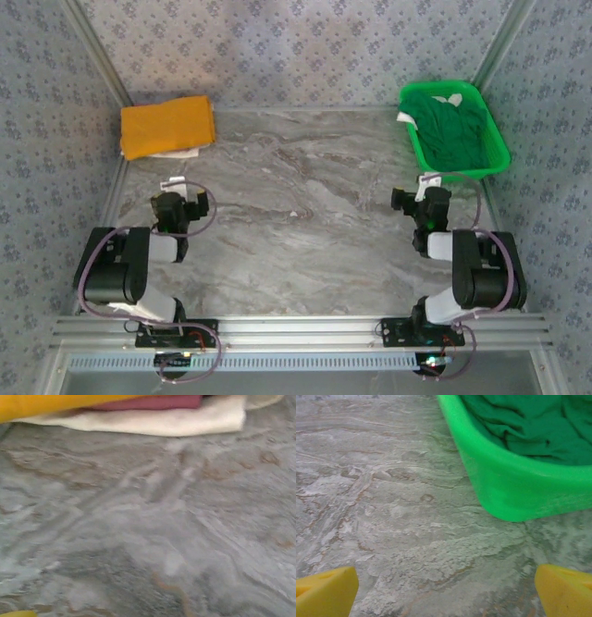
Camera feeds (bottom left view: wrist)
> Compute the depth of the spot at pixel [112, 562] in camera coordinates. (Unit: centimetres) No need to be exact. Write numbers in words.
Seventeen centimetres
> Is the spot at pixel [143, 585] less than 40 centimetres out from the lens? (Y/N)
Y
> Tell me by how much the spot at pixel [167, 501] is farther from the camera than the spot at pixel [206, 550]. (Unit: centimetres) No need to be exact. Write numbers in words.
Three centimetres
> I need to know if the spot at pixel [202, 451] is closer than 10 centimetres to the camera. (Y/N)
N
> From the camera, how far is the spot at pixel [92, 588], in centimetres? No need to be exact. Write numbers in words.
Seventeen centimetres
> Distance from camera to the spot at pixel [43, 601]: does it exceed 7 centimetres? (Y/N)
Y
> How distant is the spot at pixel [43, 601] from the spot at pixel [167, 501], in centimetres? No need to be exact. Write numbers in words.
Ten centimetres
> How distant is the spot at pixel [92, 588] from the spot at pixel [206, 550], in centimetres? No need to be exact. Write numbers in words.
Seven centimetres
